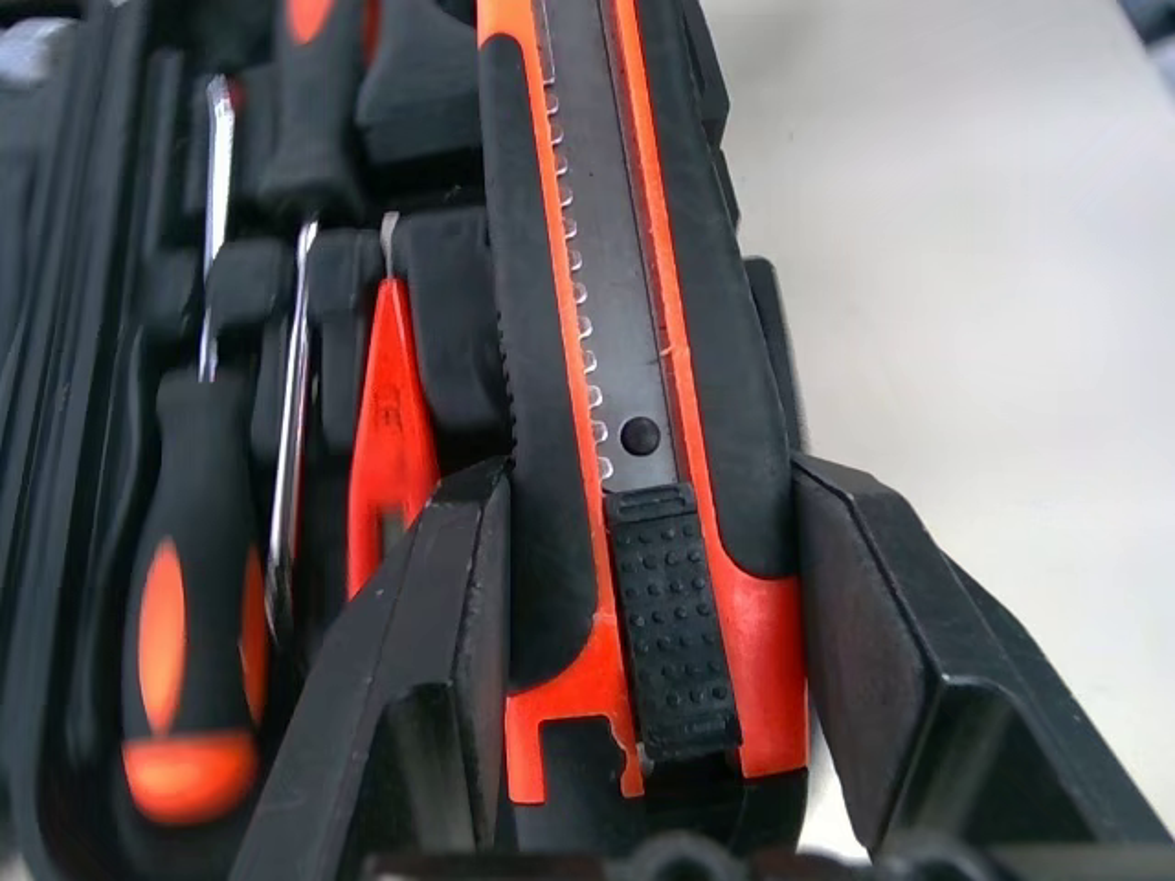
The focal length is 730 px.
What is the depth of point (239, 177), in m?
0.172
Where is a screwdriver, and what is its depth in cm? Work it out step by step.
Position in the image: (193, 646)
Edges: (194, 373), (194, 823)
Size in the image = 823 - 373 = 450 px
Real size ~ 8.5 cm
Distance from the camera = focal length * real size / size in the image = 730 * 8.5 / 450 = 13.8 cm
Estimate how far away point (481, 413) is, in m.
0.139
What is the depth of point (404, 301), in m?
0.149
